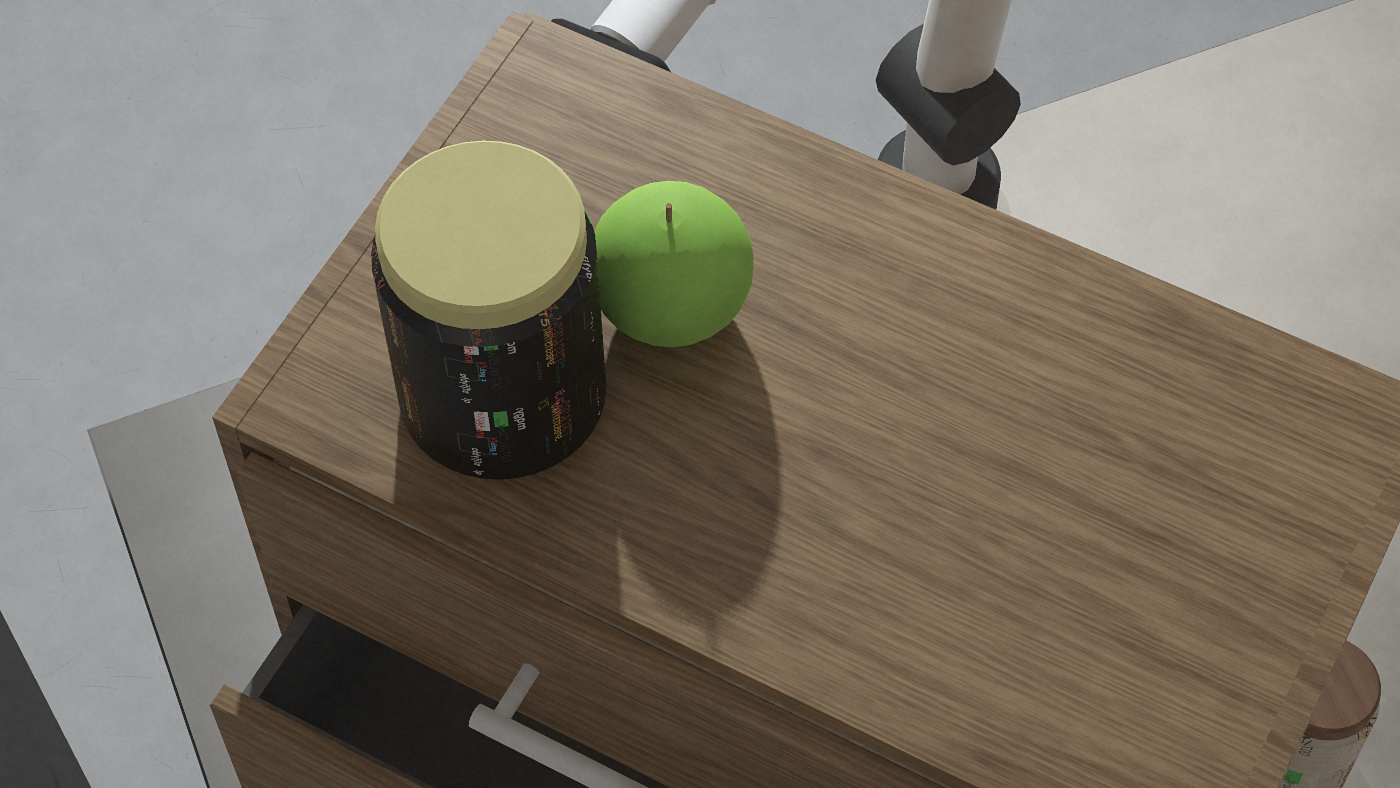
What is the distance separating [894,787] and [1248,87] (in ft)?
3.58

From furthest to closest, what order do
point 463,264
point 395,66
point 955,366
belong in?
1. point 395,66
2. point 955,366
3. point 463,264

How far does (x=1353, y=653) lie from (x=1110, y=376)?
571 mm

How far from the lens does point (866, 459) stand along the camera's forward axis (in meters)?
1.11

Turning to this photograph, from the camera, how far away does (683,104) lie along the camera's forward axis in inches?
47.73

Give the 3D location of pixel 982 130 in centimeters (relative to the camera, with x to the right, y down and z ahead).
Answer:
(19.6, -18.3, 184.3)

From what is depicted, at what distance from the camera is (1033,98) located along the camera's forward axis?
3.04m

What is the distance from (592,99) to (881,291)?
0.17 metres

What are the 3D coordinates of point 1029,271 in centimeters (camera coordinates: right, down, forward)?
(14.4, -5.4, 116.3)

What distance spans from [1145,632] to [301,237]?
6.533 feet

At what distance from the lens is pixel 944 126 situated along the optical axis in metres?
1.82

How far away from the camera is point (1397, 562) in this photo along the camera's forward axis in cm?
180.2

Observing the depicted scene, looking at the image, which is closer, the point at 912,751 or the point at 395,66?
the point at 912,751

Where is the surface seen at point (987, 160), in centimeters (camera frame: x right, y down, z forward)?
(20.9, -17.0, 193.7)

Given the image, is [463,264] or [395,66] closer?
[463,264]

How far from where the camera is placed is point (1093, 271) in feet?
3.81

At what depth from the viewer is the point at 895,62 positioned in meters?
1.84

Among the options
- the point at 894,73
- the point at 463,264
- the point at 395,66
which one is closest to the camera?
the point at 463,264

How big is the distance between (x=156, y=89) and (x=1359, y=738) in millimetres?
1847

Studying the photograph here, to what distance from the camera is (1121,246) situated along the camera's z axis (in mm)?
1939

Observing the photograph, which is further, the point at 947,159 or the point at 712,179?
the point at 947,159

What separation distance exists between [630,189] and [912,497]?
7.79 inches

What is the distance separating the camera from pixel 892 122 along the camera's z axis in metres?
3.02
